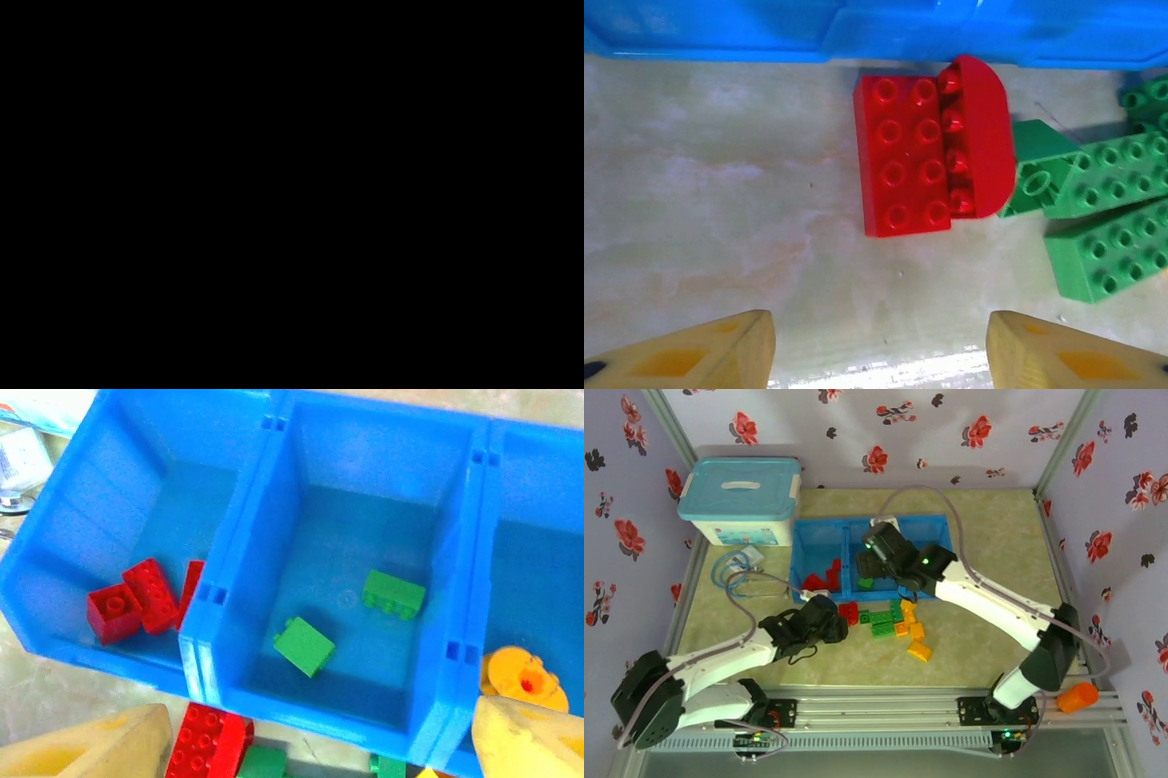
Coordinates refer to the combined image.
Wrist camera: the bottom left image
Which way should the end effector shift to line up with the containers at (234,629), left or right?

left

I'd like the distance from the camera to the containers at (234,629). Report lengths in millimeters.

258 mm

